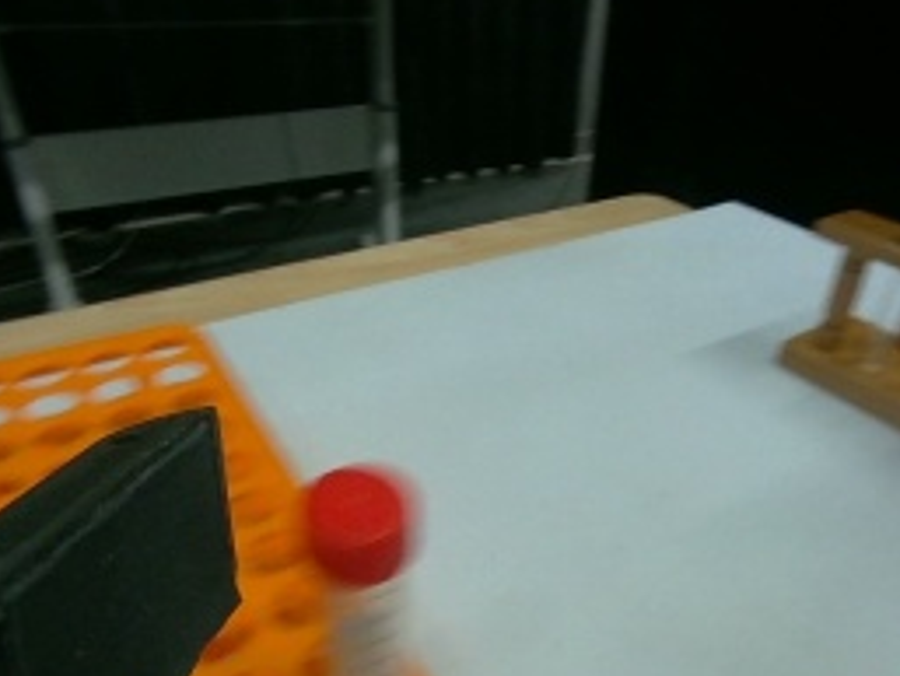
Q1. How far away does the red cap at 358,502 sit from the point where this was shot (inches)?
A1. 5.3

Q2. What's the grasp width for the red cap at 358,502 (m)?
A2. 0.016

